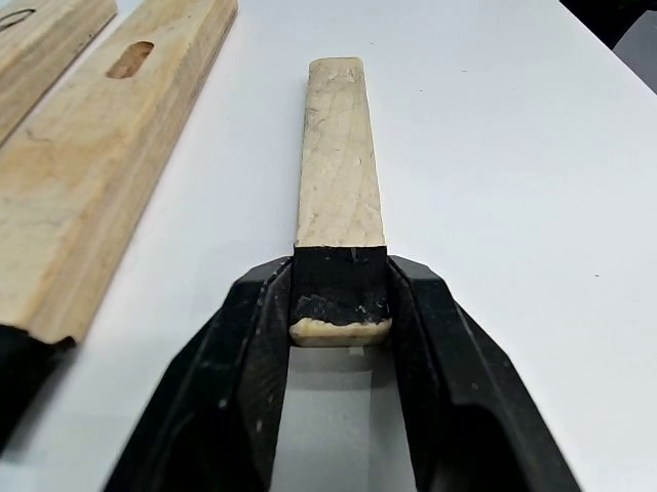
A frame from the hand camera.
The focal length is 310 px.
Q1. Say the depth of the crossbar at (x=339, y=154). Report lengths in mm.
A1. 116

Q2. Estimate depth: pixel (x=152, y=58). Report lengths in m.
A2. 0.143

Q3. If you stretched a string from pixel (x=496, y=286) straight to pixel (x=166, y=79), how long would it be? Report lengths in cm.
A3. 15.4

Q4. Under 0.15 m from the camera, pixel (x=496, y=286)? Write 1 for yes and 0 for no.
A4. 1

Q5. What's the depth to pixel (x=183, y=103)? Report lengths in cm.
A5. 14.4

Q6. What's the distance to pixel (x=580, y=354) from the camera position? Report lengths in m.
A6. 0.092

